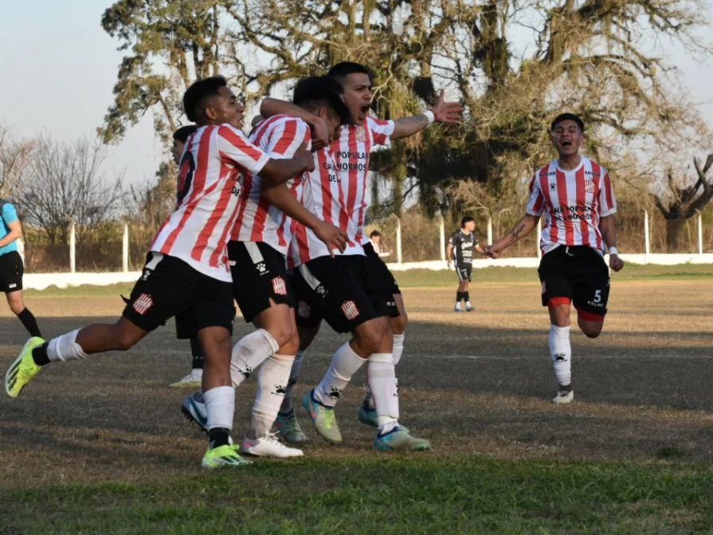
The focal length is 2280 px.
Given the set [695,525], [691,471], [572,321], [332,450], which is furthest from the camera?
[572,321]

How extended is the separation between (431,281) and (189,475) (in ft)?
207

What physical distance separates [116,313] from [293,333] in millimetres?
29216

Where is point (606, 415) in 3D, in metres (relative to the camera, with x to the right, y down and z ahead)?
(1.59, 0.94, 14.49)

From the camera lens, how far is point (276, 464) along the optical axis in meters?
11.0

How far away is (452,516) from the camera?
27.3ft

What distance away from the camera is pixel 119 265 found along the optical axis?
7729 cm

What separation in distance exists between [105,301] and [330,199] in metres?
41.1

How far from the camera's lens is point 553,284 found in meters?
17.1

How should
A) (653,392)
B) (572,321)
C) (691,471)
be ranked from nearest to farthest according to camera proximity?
(691,471), (653,392), (572,321)

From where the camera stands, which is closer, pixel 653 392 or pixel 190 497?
pixel 190 497

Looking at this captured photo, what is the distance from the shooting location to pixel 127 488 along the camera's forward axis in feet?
31.4

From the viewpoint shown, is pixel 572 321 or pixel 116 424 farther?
pixel 572 321

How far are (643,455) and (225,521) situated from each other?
3762 millimetres

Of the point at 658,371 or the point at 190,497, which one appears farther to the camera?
the point at 658,371

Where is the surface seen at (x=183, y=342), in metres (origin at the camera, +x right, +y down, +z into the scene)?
(-2.12, 0.92, 27.84)

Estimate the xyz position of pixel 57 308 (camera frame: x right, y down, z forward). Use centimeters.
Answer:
(-616, 84, 4683)

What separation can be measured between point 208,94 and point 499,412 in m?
4.35

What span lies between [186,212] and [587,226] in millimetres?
6869

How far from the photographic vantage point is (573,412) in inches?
584

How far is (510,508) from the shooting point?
8.61 meters

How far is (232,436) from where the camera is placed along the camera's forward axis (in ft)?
43.0

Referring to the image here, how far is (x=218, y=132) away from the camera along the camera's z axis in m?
10.9
